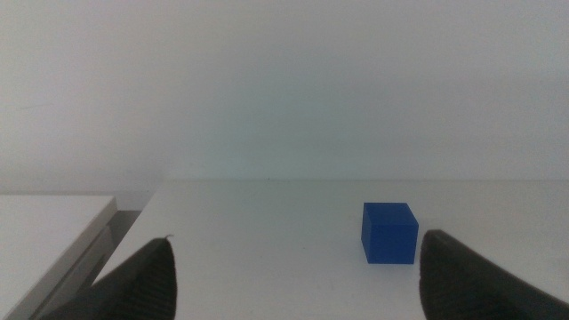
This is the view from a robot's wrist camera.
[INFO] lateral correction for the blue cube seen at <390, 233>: right
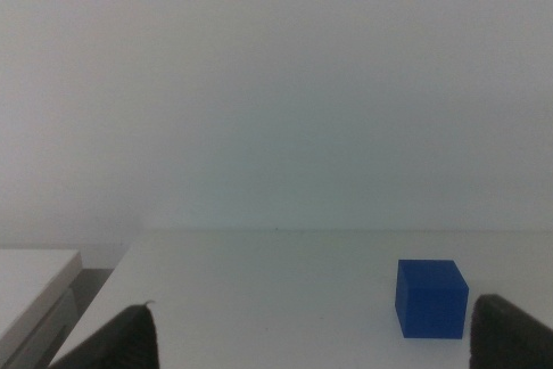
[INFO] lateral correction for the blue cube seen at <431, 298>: right
